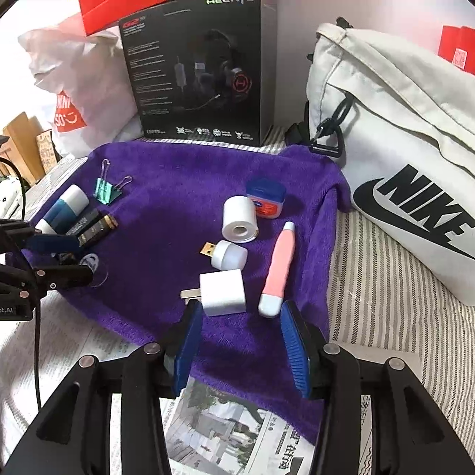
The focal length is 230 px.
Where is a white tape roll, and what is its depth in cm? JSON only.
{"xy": [240, 223], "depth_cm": 18.1}
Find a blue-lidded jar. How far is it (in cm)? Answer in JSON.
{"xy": [266, 193], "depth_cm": 19.0}
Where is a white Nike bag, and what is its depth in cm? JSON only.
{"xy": [426, 168], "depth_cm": 12.5}
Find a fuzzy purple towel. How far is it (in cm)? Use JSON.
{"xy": [168, 212], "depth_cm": 22.4}
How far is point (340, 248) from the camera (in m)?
0.20
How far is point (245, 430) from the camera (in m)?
0.12
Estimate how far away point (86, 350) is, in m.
0.14
